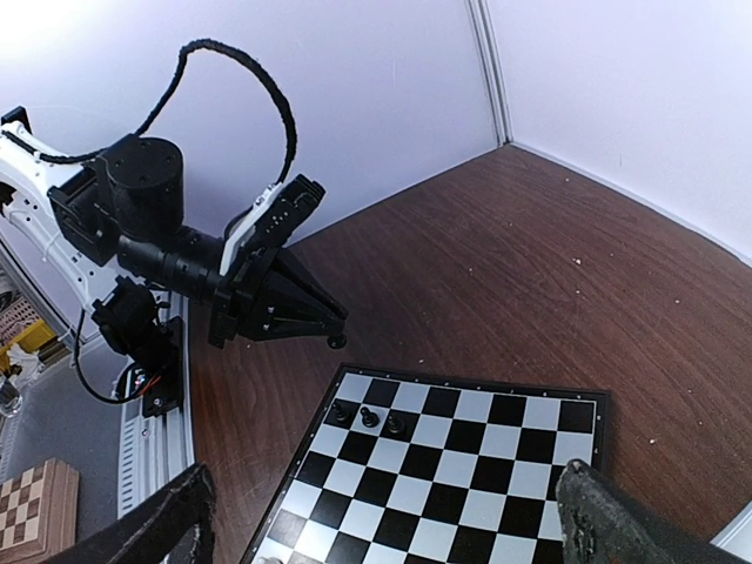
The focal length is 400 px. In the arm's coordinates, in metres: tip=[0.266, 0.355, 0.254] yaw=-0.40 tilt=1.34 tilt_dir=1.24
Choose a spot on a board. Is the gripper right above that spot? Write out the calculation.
Board: pixel (458, 490)
Going straight down, the gripper lands: below the image
Offset right in the image ≈ -0.001 m
Offset up in the image ≈ 0.085 m
Image right, in the arm's axes = (cos(yaw), sin(yaw)) = (cos(-0.40), sin(-0.40)) = (0.921, -0.389)
Image up, in the arm's axes = (-sin(yaw), cos(yaw)) = (0.389, 0.921)
Move = offset right × image right + offset up × image up = -0.001 × (0.921, -0.389) + 0.085 × (0.389, 0.921) = (0.032, 0.079) m
Goal = tip + move = (0.266, 0.355) + (0.032, 0.079) = (0.298, 0.434) m
Length of the move = √(0.032² + 0.079²) = 0.085 m
Lined up (within 0.02 m)? 0.085 ≥ 0.02, so no
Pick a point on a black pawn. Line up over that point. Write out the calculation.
Black pawn: pixel (369, 417)
Going straight down, the gripper lands: below the image
Offset right in the image ≈ -0.075 m
Offset up in the image ≈ 0.166 m
Image right, in the arm's axes = (cos(yaw), sin(yaw)) = (cos(-0.40), sin(-0.40)) = (0.921, -0.389)
Image up, in the arm's axes = (-sin(yaw), cos(yaw)) = (0.389, 0.921)
Move = offset right × image right + offset up × image up = -0.075 × (0.921, -0.389) + 0.166 × (0.389, 0.921) = (-0.005, 0.182) m
Goal = tip + move = (0.266, 0.355) + (-0.005, 0.182) = (0.261, 0.537) m
Length of the move = √((-0.005)² + 0.182²) = 0.182 m
Lined up to begin with (within 0.02 m)? 0.182 ≥ 0.02, so no
